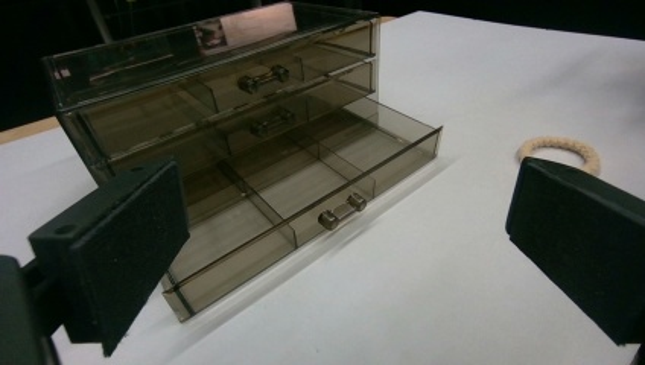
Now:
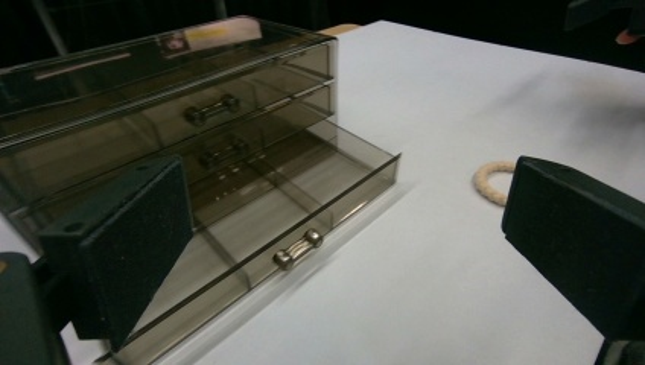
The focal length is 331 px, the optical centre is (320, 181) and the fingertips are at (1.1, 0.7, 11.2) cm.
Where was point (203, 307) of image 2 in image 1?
[253, 259]
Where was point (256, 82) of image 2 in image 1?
[303, 56]
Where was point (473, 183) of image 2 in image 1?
[517, 158]
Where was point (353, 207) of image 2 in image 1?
[395, 178]
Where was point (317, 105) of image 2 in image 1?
[357, 84]
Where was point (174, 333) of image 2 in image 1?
[228, 282]
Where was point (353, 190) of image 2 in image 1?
[395, 159]
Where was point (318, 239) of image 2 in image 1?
[361, 203]
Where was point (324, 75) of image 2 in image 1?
[366, 52]
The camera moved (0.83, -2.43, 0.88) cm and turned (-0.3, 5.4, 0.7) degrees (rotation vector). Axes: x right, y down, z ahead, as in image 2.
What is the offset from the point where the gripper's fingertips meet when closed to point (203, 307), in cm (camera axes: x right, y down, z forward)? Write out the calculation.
Same point in image 1: (253, 259)
Lens distortion: small
Corrected for the turn = (253, 259) rotated by (0.3, -5.4, -0.7) degrees = (221, 260)
Disparity in y = 260 − 307 = -47 px
Pixels from centre = 260 − 181 = 79 px
Depth = (focal length × move down − pixels from centre × move ahead) ÷ disparity = (331 × (-2.43) − 79 × 0.88) ÷ (-47) = (-804.33 − 69.52) ÷ (-47) = -873.85 ÷ (-47) = 18.6 cm
Right of the camera ≈ -6.7 cm
Down from the camera ≈ 7.2 cm
From the fingertips = (right, down, depth) − fingertips = (-6.7, 7.2, 18.6) − (1.1, 0.7, 11.2) = (-7.8, 6.5, 7.4) cm
Between the fingers? no
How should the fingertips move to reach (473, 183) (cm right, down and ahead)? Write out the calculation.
Same point in image 1: (517, 158)
Lens distortion: small
Corrected for the turn = (517, 158) rotated by (0.3, -5.4, -0.7) degrees = (477, 155)
Disparity in y = 155 − 183 = -28 px
Pixels from centre = 155 − 181 = -26 px
Depth = (focal length × move down − pixels from centre × move ahead) ÷ disparity = (331 × (-2.43) − (-26) × 0.88) ÷ (-28) = (-804.33 − (-22.88)) ÷ (-28) = -781.45 ÷ (-28) = 27.9 cm
Right of the camera = (x − centre x) × depth ÷ focal length = (473 − 320) × 27.9 ÷ 331 = 12.9 cm
Down from the camera = (y − centre y) × depth ÷ focal length = (183 − 181) × 27.9 ÷ 331 = 0.2 cm
From the fingertips = (right, down, depth) − fingertips = (12.9, 0.2, 27.9) − (1.1, 0.7, 11.2) = (11.8, -0.5, 16.7) cm
Between the fingers? no
